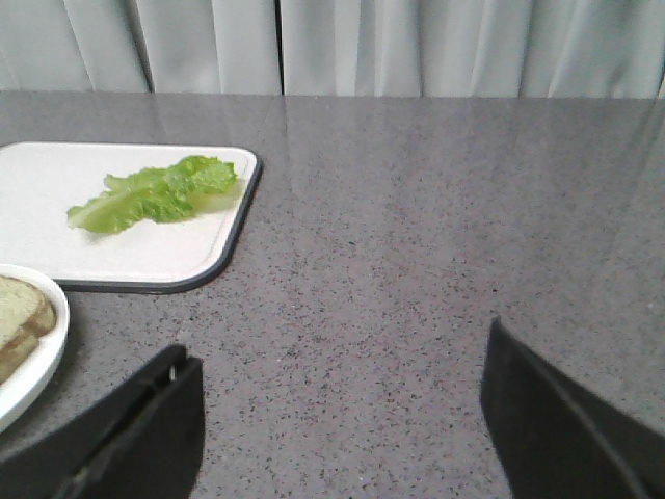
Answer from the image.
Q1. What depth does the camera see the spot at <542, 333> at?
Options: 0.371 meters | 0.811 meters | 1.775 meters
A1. 0.371 meters

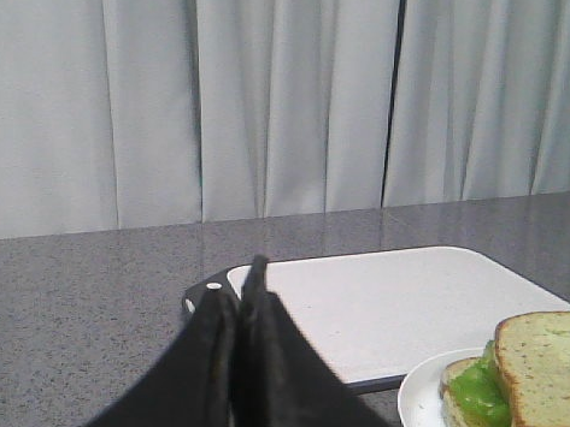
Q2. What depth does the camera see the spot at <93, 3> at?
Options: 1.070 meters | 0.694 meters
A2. 0.694 meters

